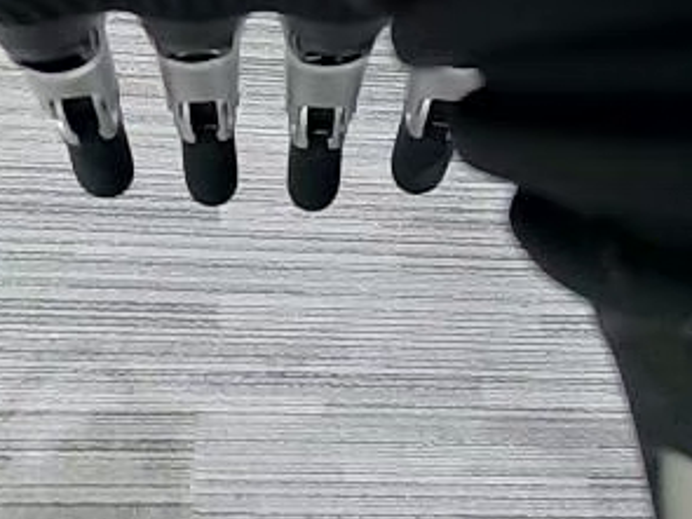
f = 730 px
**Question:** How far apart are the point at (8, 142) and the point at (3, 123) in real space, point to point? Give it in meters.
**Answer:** 0.025 m

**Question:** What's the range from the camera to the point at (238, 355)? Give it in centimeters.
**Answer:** 65.0 cm

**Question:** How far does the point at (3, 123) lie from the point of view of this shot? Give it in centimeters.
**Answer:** 73.0 cm

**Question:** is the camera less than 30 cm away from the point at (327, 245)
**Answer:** Nope

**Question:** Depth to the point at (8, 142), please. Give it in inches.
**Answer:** 28.3 in

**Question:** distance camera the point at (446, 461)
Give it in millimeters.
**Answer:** 635 mm

